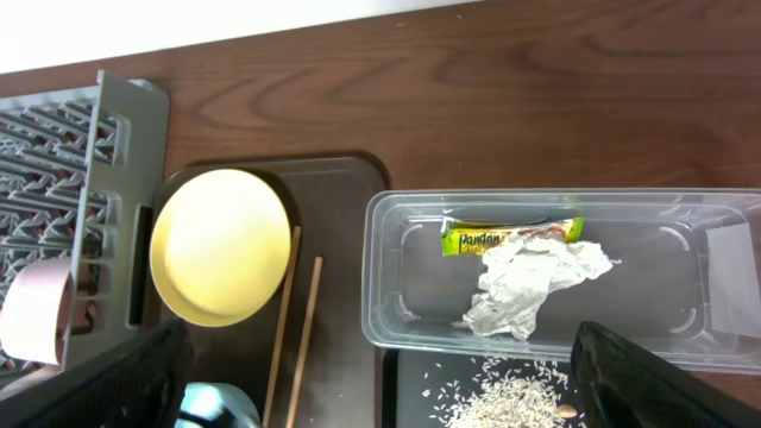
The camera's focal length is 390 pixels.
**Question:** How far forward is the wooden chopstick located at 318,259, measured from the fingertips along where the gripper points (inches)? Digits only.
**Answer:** 12.3

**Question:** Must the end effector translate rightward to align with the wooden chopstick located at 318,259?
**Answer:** No

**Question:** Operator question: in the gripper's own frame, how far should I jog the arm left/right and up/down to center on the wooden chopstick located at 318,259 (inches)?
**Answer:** left by 2.8; down by 6.5

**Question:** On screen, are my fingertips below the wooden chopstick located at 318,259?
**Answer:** Yes

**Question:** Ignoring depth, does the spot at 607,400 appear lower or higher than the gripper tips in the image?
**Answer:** Lower

